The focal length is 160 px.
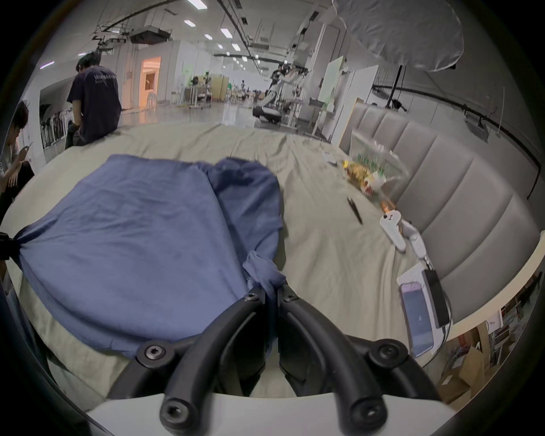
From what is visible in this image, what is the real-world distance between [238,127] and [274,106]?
341.6 cm

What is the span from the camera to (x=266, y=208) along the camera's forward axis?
0.31 metres

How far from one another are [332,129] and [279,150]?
3.16m

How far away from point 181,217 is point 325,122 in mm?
4286

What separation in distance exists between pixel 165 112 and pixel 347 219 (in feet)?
18.16

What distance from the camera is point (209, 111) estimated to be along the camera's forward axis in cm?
376.7

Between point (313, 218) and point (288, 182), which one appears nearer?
point (313, 218)

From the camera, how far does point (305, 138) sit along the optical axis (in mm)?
920

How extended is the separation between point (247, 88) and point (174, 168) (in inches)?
266.35

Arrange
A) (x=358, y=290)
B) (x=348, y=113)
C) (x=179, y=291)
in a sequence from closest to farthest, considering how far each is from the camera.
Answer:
1. (x=179, y=291)
2. (x=358, y=290)
3. (x=348, y=113)

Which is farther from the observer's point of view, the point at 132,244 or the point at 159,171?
the point at 159,171

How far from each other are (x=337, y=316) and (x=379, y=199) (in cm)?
42.5

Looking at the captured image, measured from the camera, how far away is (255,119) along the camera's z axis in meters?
2.70

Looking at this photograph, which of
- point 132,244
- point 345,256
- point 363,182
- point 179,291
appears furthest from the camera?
point 363,182

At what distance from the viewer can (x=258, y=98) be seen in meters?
5.20

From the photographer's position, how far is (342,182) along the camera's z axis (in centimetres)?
53.7

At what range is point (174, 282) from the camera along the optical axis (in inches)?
6.66

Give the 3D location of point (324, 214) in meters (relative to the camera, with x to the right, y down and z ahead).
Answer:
(0.123, -0.008, 0.369)

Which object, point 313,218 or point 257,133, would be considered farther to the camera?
point 257,133

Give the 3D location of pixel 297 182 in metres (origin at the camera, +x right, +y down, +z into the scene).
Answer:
(0.071, -0.101, 0.450)

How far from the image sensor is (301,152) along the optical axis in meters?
0.68

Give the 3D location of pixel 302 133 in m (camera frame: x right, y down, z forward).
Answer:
(0.698, -1.974, 3.395)

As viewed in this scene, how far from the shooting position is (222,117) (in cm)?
330.1
